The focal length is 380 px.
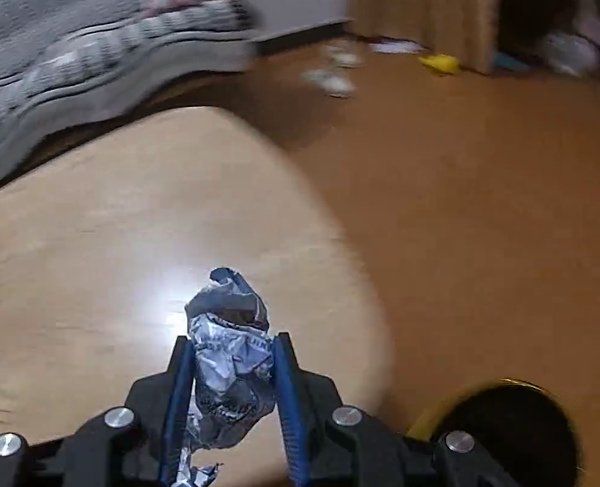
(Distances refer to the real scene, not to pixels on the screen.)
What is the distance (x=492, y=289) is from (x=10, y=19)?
6.060 ft

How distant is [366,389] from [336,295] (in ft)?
0.255

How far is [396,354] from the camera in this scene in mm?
696

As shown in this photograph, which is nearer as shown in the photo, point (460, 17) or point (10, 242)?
point (10, 242)

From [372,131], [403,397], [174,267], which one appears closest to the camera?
[174,267]

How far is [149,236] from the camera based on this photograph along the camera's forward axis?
346mm

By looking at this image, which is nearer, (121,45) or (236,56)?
(121,45)

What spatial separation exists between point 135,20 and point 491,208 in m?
1.392

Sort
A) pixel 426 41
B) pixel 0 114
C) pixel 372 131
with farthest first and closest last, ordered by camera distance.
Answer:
pixel 426 41 > pixel 372 131 > pixel 0 114

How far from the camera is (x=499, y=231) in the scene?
881 millimetres

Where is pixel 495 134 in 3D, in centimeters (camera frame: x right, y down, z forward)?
(71.3, -38.5, 117.0)

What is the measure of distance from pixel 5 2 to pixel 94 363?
5.187ft

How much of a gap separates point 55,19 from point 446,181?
1.526 meters

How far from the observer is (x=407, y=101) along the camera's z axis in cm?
136.2

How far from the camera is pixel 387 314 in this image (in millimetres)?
760

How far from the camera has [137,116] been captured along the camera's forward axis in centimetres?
98.6

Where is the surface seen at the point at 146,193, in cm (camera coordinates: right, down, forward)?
(-17.2, -5.9, 39.6)

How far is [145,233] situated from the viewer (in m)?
0.350

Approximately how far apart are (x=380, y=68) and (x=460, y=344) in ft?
4.482

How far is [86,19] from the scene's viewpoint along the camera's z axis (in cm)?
109.3

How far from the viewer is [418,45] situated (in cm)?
176.5

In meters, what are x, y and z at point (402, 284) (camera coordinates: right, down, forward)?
(0.229, 0.088, 0.805)

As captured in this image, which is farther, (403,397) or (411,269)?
(411,269)
